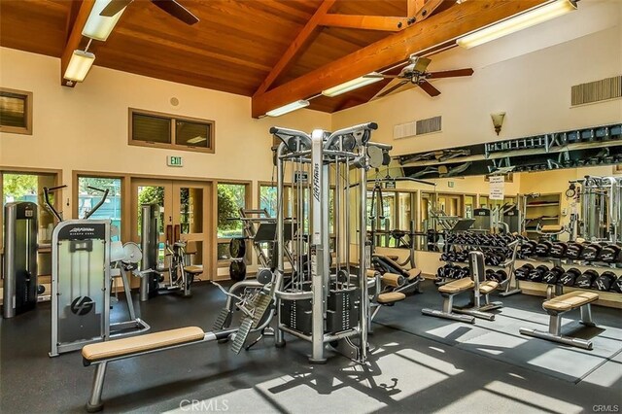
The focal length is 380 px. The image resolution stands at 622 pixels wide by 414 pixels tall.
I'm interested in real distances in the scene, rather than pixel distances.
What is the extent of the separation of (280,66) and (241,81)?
945mm

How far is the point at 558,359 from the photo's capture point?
366cm

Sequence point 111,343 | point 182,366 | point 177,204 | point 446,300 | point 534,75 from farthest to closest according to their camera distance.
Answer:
point 177,204, point 534,75, point 446,300, point 182,366, point 111,343

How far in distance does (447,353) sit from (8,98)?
23.0 ft

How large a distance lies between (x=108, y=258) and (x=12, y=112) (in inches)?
142

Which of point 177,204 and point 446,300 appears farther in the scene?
point 177,204

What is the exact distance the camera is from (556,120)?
596 cm

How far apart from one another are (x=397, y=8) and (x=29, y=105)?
600cm

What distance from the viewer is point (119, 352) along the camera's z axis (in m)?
2.78

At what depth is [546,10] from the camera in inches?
150

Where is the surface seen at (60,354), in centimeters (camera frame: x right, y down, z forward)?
(-243, 143, 370)

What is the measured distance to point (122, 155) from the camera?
6715 millimetres

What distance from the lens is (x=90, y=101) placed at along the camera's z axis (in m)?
6.42

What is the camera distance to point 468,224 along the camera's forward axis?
702cm

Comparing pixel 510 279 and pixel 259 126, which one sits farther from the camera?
pixel 259 126

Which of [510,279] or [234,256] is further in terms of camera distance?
[234,256]

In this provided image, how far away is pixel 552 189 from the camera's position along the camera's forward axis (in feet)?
20.4

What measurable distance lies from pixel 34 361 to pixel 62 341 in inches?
10.4

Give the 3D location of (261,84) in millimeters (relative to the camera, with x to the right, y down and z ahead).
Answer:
(-1021, -2557, 7926)

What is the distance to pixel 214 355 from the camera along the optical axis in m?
3.74

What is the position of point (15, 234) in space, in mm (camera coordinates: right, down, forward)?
(-4028, 377, 5188)

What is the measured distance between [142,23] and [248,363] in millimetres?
5216

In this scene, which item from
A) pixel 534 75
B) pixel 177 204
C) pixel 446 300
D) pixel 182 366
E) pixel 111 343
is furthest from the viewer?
pixel 177 204
